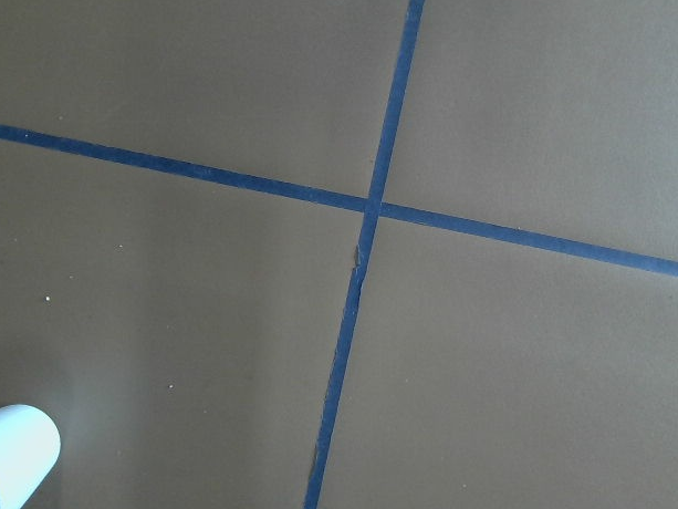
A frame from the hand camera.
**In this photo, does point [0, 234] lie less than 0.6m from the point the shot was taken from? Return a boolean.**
True

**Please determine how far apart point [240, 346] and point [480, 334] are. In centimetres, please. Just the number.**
17.4

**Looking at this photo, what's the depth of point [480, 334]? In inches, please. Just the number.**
14.5

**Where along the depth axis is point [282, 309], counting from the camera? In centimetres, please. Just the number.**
36.8

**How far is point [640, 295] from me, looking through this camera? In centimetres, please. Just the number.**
36.5

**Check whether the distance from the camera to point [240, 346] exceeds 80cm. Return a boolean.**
False

